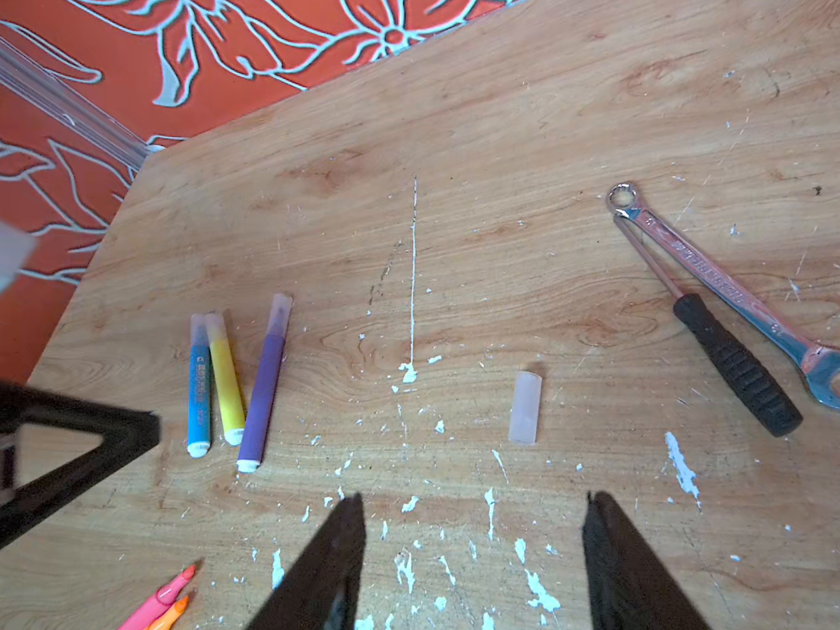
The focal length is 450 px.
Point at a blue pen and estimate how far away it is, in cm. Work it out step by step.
Pixel: (199, 355)
Opposite edges: (198, 457), (202, 314)
Apparent size = √((202 − 198)² + (457 − 314)²) = 143 px
Actual size ≈ 13.2 cm
Distance = focal length × actual size / apparent size = 450 × 13.2 / 143 = 41.5 cm
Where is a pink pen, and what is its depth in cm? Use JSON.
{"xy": [159, 603], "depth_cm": 30.3}
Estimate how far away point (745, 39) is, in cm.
31.9
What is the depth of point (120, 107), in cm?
67.6
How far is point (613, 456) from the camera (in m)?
0.23
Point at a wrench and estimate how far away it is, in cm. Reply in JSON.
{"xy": [821, 361], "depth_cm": 20.9}
